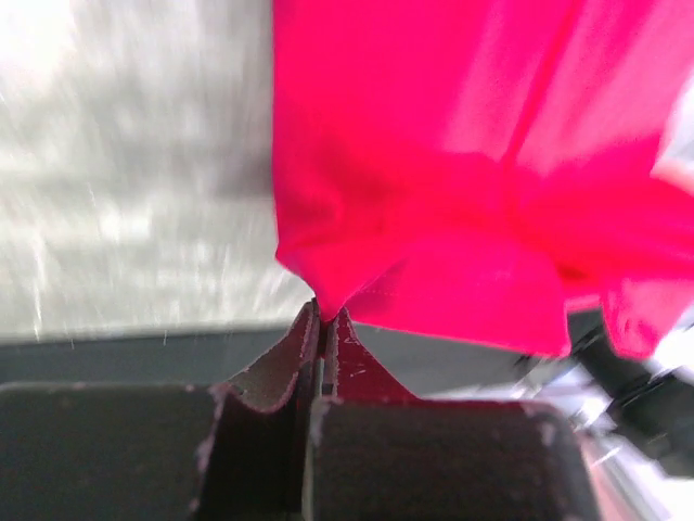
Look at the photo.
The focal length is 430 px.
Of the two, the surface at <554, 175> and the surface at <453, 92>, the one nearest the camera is the surface at <453, 92>.
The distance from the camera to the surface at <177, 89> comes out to 5.5 inches.
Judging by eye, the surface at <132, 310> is 7.9 inches from the camera.
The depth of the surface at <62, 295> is 7.1 inches.
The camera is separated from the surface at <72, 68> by 4.9 inches.
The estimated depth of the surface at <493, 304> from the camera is 7.0 inches.
